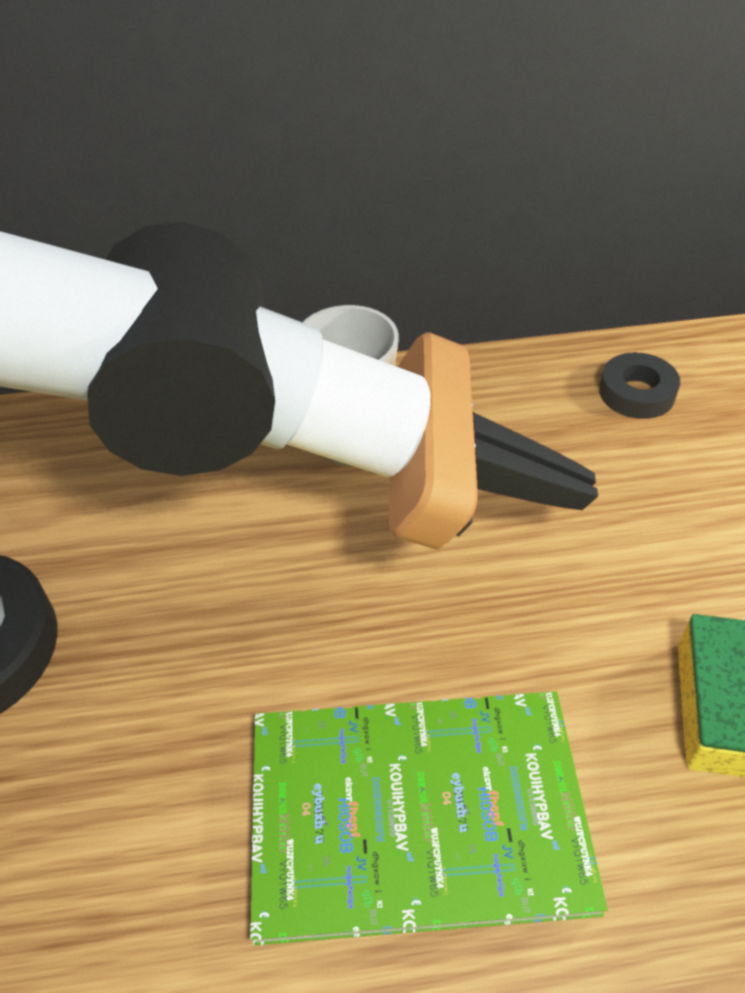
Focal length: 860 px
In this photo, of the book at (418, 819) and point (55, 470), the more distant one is point (55, 470).
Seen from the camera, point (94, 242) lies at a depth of 925 millimeters.
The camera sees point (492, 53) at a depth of 834 millimeters.
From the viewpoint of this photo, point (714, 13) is 834 millimeters away.
